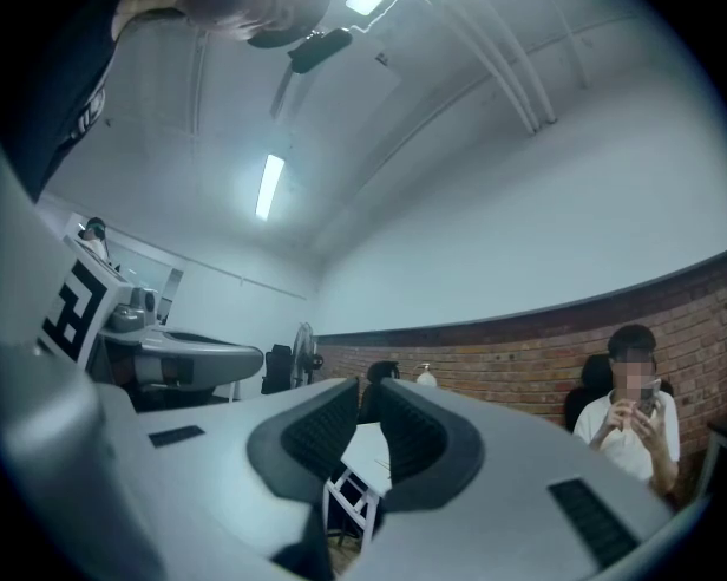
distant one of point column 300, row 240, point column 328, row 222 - Point column 300, row 240.
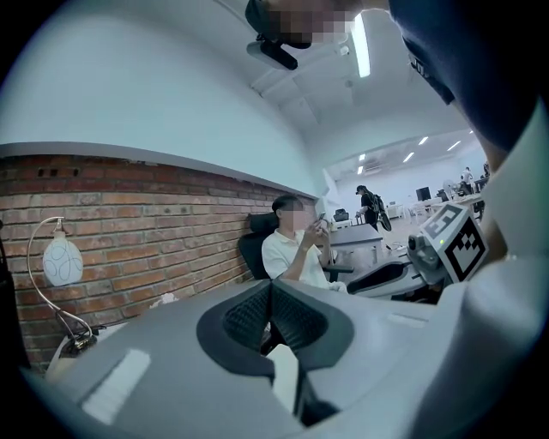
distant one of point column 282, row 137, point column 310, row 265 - Point column 282, row 137.
